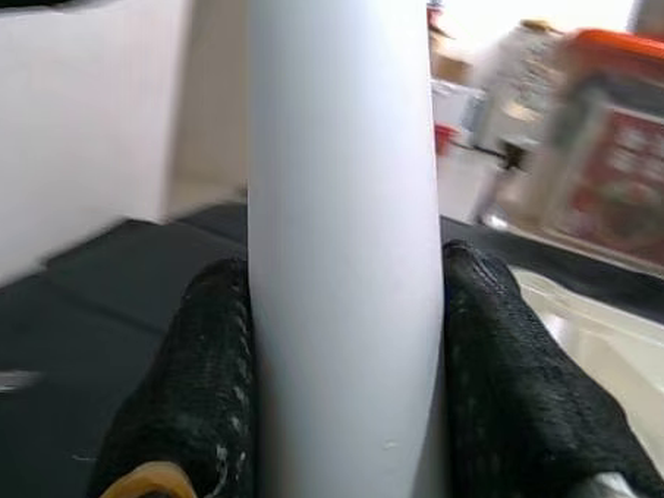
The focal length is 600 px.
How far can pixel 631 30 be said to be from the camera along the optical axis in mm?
970

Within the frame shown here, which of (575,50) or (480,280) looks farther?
(575,50)

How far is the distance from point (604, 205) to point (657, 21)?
0.300 metres

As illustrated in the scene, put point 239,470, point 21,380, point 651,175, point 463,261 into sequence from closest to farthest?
point 239,470 < point 463,261 < point 21,380 < point 651,175

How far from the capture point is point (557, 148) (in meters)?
0.945

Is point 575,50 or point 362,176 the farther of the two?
point 575,50

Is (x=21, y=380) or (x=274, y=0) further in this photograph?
(x=21, y=380)

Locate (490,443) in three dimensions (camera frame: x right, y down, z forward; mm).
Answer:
(17, 21, 64)

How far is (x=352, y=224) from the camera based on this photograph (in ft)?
0.241

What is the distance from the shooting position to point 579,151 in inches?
34.90

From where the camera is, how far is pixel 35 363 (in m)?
0.335

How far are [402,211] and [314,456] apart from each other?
3.2 cm

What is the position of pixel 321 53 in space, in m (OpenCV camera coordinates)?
(-0.001, -0.025, 0.076)

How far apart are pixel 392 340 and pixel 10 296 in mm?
405

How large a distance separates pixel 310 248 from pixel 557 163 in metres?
0.941

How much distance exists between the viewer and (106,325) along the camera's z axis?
1.293 ft

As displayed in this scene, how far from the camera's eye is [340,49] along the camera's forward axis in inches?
3.00

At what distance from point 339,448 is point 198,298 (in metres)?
0.026

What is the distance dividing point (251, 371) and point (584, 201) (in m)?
0.917

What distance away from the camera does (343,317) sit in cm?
7.1

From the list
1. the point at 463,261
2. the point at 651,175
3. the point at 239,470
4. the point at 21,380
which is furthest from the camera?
the point at 651,175

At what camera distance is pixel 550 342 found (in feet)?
0.220

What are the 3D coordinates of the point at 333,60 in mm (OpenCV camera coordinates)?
(0, -24, 76)
